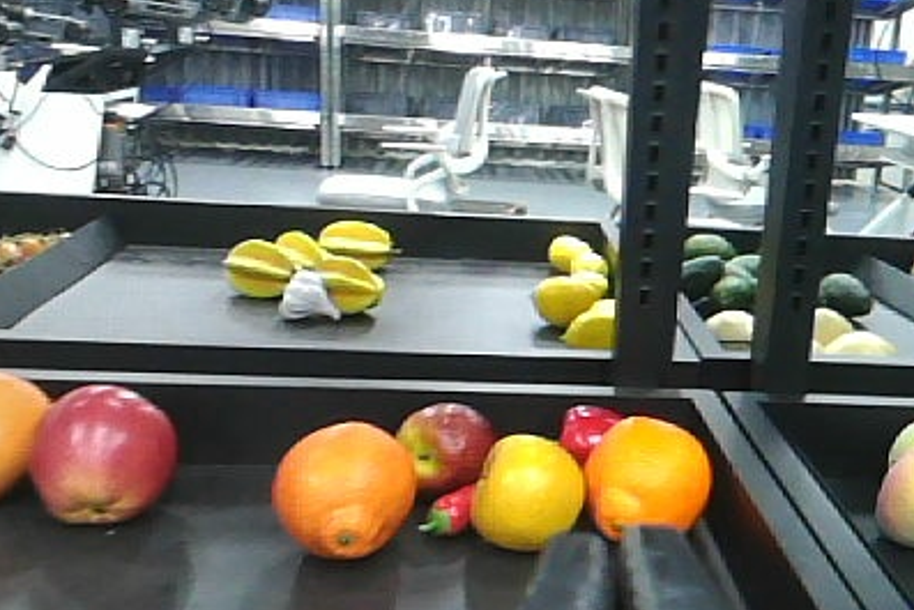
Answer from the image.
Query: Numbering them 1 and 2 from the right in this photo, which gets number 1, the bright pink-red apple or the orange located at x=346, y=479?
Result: the orange
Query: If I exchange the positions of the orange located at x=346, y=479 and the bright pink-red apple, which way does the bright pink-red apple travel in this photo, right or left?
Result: right
